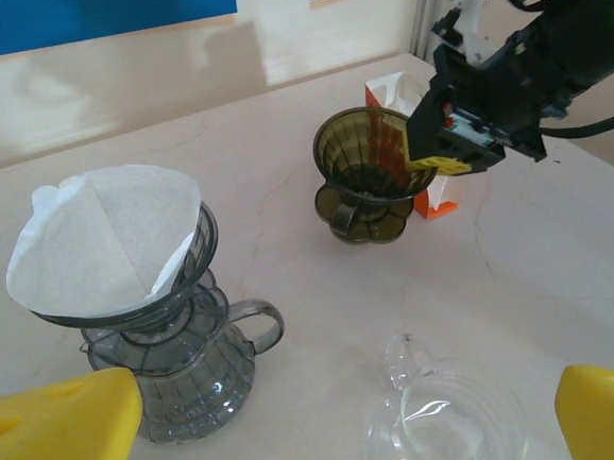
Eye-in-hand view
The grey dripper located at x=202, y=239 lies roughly 7.1 in from the fingertips.
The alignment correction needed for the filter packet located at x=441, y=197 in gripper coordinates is 4.7 in to the right and 4.3 in down.
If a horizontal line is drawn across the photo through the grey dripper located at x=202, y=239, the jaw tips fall below it.
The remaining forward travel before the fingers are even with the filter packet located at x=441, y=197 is 16.2 in.
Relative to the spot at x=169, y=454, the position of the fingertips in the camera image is higher.
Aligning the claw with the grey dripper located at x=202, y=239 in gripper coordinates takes 3.4 in to the left and 1.6 in down.
